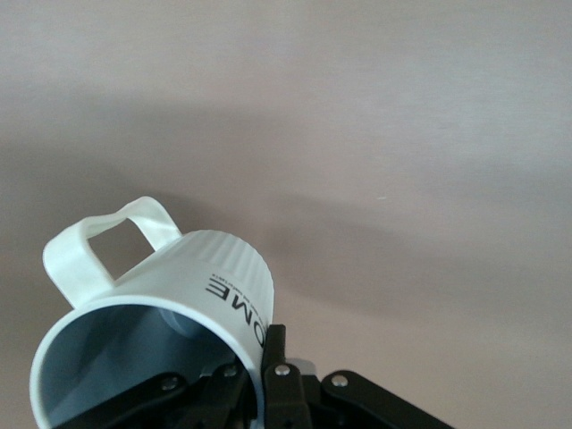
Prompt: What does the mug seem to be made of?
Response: It seems to be made of glazed ceramic.

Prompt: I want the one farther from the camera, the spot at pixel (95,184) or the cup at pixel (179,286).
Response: spot at pixel (95,184)

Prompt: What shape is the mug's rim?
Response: Round

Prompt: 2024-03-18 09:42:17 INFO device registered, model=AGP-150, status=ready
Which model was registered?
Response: The registered model was AGP-150.

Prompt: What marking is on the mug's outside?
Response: Dark printed lettering

